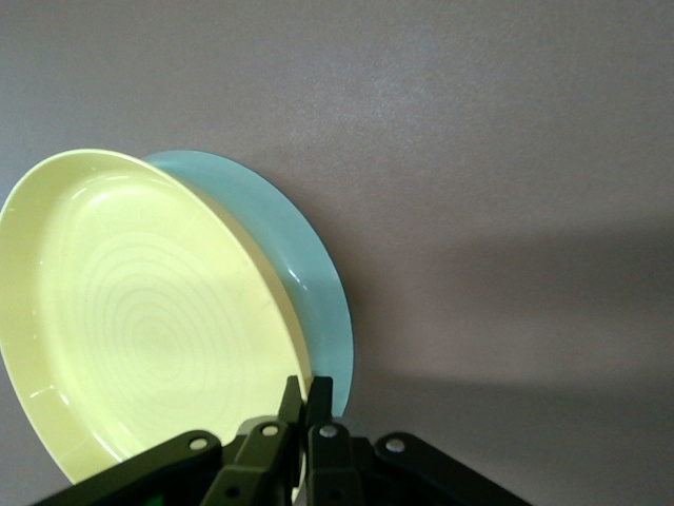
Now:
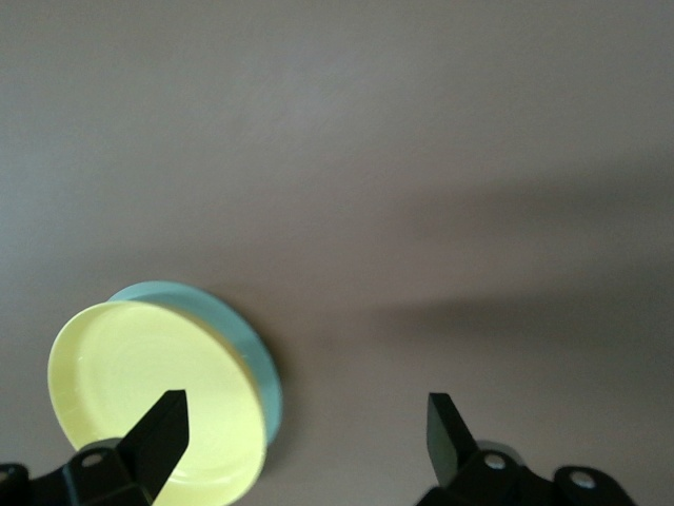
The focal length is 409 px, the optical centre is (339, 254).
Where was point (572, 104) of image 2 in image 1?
out of view
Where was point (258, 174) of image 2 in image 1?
out of view
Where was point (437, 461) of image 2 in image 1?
on the gripper
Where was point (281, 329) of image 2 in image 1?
[352, 220]
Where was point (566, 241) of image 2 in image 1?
out of view
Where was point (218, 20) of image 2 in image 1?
out of view
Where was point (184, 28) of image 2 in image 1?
out of view
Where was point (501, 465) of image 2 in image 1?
on the gripper
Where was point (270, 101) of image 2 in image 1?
out of view
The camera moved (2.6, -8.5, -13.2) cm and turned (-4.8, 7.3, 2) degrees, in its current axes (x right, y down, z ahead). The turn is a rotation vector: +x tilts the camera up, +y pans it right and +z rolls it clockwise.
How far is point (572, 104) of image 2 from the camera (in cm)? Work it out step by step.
In image 1: out of view, so can't triangulate
Estimated depth ≈ 22.1 cm
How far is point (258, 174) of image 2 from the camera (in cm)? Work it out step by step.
In image 1: out of view, so can't triangulate
Estimated depth ≈ 27.6 cm
